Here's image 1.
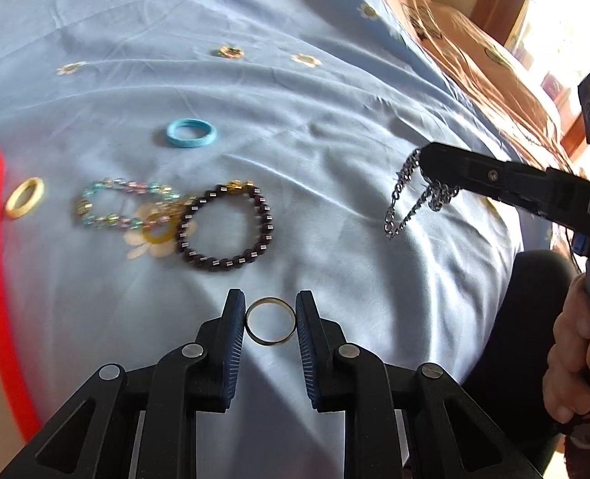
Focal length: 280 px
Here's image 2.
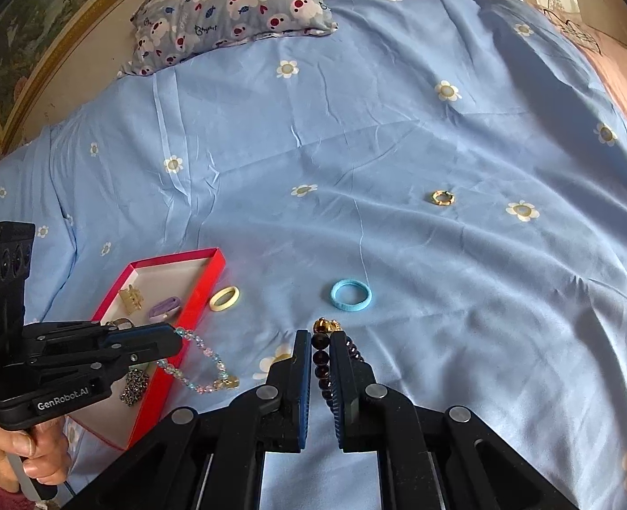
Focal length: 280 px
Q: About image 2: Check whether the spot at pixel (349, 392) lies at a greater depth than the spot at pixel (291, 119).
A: nope
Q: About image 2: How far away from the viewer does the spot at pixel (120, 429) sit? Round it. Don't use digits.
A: twenty centimetres
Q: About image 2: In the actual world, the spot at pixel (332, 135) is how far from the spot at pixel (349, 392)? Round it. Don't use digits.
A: forty-eight centimetres
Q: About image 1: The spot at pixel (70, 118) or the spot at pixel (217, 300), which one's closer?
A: the spot at pixel (217, 300)
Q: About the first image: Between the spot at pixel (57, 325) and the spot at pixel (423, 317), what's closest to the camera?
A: the spot at pixel (57, 325)
